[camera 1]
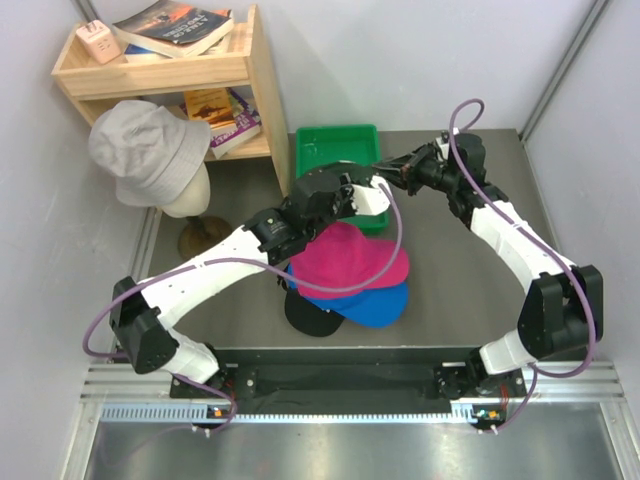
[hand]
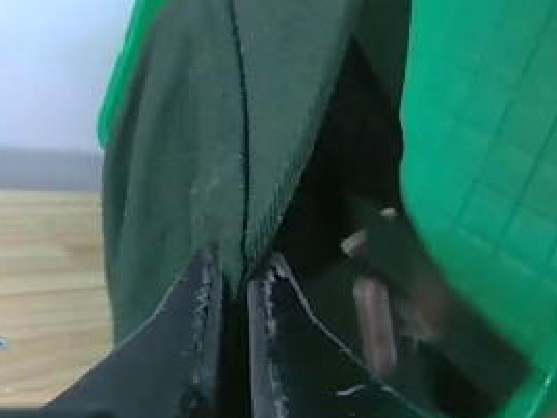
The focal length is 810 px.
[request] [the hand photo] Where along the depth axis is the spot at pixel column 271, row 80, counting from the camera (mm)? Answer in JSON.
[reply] {"value_mm": 132}
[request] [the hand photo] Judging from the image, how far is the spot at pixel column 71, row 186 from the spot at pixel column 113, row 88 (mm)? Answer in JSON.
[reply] {"value_mm": 114}
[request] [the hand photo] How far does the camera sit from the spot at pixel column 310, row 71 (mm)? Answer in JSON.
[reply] {"value_mm": 124}
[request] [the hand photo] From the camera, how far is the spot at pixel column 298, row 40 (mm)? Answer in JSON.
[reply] {"value_mm": 128}
